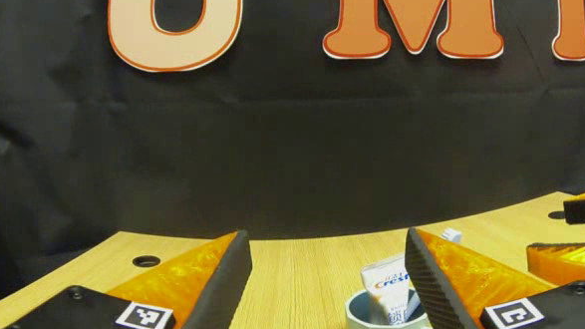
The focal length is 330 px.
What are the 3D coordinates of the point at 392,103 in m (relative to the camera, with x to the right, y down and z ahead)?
(0.178, -0.121, 0.540)

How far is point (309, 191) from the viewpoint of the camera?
603mm

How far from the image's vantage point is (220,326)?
0.327 feet

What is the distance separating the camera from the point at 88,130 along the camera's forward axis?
0.54 metres

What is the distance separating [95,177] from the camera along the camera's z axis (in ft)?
1.89

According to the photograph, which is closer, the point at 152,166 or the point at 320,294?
the point at 320,294

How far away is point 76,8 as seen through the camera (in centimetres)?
45.8

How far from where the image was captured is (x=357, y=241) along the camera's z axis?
637 millimetres

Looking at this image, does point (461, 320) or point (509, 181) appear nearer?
point (461, 320)

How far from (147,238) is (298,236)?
327mm

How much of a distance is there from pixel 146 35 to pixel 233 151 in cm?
28.1

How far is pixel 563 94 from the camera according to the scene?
535 millimetres

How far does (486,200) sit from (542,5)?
1.727 feet

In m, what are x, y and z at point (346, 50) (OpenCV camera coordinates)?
(0.088, -0.212, 0.489)

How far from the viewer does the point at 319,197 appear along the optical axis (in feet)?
1.99

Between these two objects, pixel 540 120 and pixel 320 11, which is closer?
pixel 320 11

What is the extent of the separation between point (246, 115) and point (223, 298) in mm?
459

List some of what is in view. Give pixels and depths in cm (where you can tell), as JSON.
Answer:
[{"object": "toothpaste", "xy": [389, 290]}, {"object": "wooden desktop", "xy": [295, 320], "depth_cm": 42.0}]
